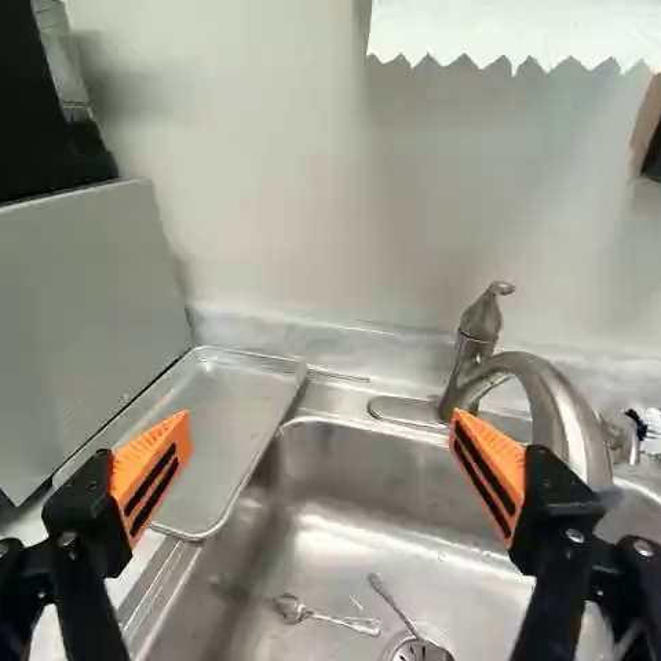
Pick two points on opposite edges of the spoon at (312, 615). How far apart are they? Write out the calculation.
Physical span ~ 15.3 cm
Edge pixels: (273, 604), (377, 635)
Span in the image = sqrt((377 - 273)**2 + (635 - 604)**2) = 109 px
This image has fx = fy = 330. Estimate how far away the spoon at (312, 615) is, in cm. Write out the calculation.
Depth = focal length * physical span / span in the image = 330 * 15.3 / 109 = 46.3 cm
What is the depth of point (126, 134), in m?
0.512
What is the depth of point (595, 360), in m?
0.481
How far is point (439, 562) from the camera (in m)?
0.514
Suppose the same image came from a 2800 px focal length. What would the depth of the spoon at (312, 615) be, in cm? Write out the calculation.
Depth = focal length * physical span / span in the image = 2800 * 15.3 / 109 = 393.0 cm
